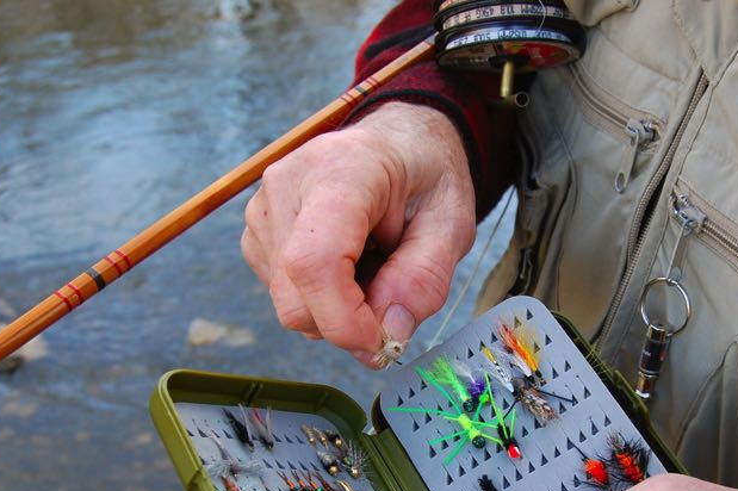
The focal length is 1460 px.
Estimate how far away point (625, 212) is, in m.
0.617
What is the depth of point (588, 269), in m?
0.650
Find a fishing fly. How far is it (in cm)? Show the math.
Location: (457, 417)
Endpoints: (415, 370), (483, 446)
Size in pixels = sqrt((483 - 415)**2 + (446 - 370)**2) = 102 px
Physical size ~ 4.3 cm
Depth = focal length * physical size / size in pixels = 1460 * 4.3 / 102 = 61.5 cm
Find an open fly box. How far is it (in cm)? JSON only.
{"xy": [401, 476], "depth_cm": 61.5}
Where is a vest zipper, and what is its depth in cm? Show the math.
Location: (645, 210)
Endpoints: (597, 350), (702, 74)
Size in pixels = sqrt((702 - 597)**2 + (350 - 74)**2) = 295 px
Physical size ~ 12.3 cm
Depth = focal length * physical size / size in pixels = 1460 * 12.3 / 295 = 60.9 cm
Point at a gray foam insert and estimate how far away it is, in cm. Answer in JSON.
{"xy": [535, 442], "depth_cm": 59.8}
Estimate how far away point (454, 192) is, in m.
0.636
